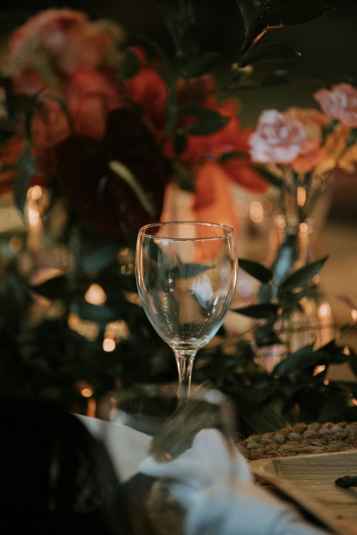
What depth would a depth sensor at the camera report for the blush pink flower located at (61, 42) in centimeters? -> 84.8
What depth would a depth sensor at the camera report for the clear wine glass located at (185, 285) in centimeters? -> 57.8
What depth would a depth sensor at the camera report for the white cloth napkin located at (120, 444) in centimeters? -> 57.0
